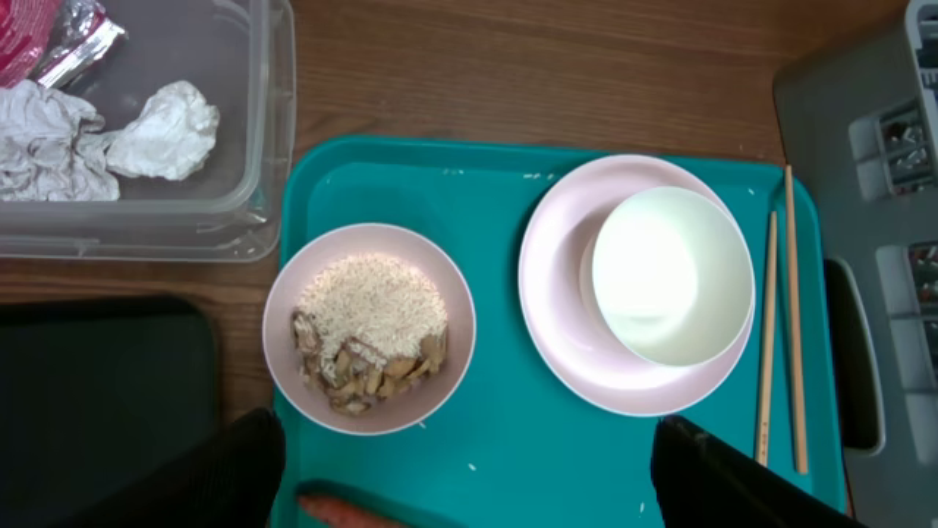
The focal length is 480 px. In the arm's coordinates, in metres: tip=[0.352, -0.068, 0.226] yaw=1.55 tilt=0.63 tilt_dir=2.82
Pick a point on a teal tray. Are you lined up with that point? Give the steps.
Teal tray: at (519, 459)
Spot straight below the gripper: (398, 365)
Offset right in the image ≈ 0.086 m
Offset up in the image ≈ -0.066 m
Image right, in the arm's axes = (cos(yaw), sin(yaw)) = (cos(1.55), sin(1.55)) = (0.021, 1.000)
Image up, in the arm's axes = (-sin(yaw), cos(yaw)) = (-1.000, 0.021)
Move = offset right * image right + offset up * image up = 0.086 * (0.021, 1.000) + (-0.066) * (-1.000, 0.021) = (0.068, 0.085) m
Target = tip + move = (0.352, -0.068) + (0.068, 0.085) = (0.420, 0.017) m
Distance to move = sqrt(0.068^2 + 0.085^2) = 0.109 m
Lined up (within 0.02 m)? 0.109 >= 0.02, so no
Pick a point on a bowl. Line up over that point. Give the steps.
Bowl: at (386, 239)
Spot straight below the gripper: (398, 365)
Offset right in the image ≈ -0.011 m
Offset up in the image ≈ 0.076 m
Image right, in the arm's axes = (cos(yaw), sin(yaw)) = (cos(1.55), sin(1.55)) = (0.021, 1.000)
Image up, in the arm's axes = (-sin(yaw), cos(yaw)) = (-1.000, 0.021)
Move = offset right * image right + offset up * image up = -0.011 * (0.021, 1.000) + 0.076 * (-1.000, 0.021) = (-0.076, -0.009) m
Target = tip + move = (0.352, -0.068) + (-0.076, -0.009) = (0.276, -0.077) m
Distance to move = sqrt((-0.076)^2 + (-0.009)^2) = 0.077 m
Lined up before moving (within 0.02 m)? 0.077 >= 0.02, so no
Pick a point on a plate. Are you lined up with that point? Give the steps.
Plate: at (633, 387)
Spot straight below the gripper: (398, 365)
Offset right in the image ≈ 0.168 m
Offset up in the image ≈ -0.018 m
Image right, in the arm's axes = (cos(yaw), sin(yaw)) = (cos(1.55), sin(1.55)) = (0.021, 1.000)
Image up, in the arm's axes = (-sin(yaw), cos(yaw)) = (-1.000, 0.021)
Move = offset right * image right + offset up * image up = 0.168 * (0.021, 1.000) + (-0.018) * (-1.000, 0.021) = (0.022, 0.168) m
Target = tip + move = (0.352, -0.068) + (0.022, 0.168) = (0.374, 0.100) m
Distance to move = sqrt(0.022^2 + 0.168^2) = 0.169 m
Lined up (within 0.02 m)? 0.169 >= 0.02, so no
